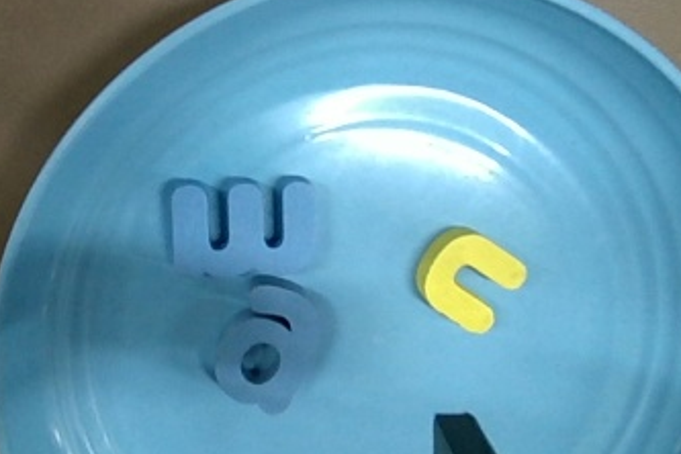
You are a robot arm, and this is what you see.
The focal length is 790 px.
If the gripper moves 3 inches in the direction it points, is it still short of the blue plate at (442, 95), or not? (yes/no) No
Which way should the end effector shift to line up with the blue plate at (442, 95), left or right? Right
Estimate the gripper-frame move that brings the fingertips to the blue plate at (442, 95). Right 2.4 inches, up 2.6 inches, forward 1.9 inches
